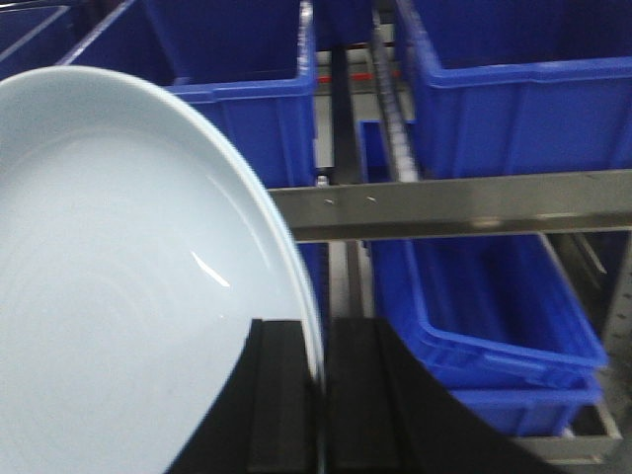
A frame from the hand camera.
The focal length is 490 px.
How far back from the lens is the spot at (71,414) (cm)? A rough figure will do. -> 15 cm
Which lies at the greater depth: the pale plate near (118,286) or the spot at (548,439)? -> the spot at (548,439)
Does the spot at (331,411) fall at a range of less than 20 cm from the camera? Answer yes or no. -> yes
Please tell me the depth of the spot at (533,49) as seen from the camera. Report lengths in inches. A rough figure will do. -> 39 in
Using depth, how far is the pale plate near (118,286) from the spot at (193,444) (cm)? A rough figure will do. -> 9 cm
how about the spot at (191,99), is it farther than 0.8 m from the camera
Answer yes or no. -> no
